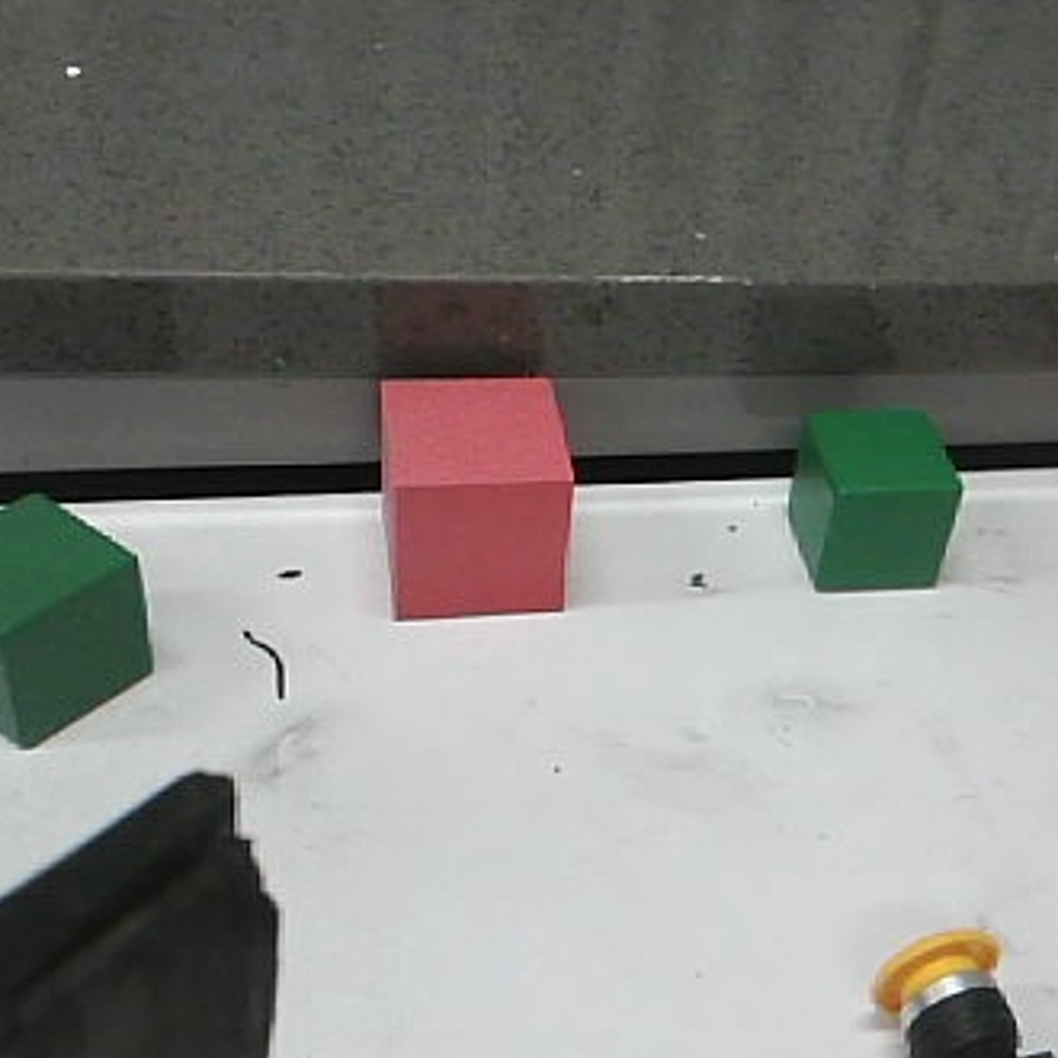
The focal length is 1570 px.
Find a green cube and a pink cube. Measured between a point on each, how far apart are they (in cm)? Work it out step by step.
Green cube: pixel (27, 601), depth ≈ 46.2 cm
Pink cube: pixel (476, 456), depth ≈ 52.3 cm
Difference across the image ≈ 13.0 cm
Depth difference = 52.3 − 46.2 = 6.1 cm
Distance = √(difference across the image² + depth difference²) = √(13.0² + 6.1²) = 14.4 cm
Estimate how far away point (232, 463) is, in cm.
58.2
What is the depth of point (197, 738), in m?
0.494
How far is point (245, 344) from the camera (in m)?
0.546
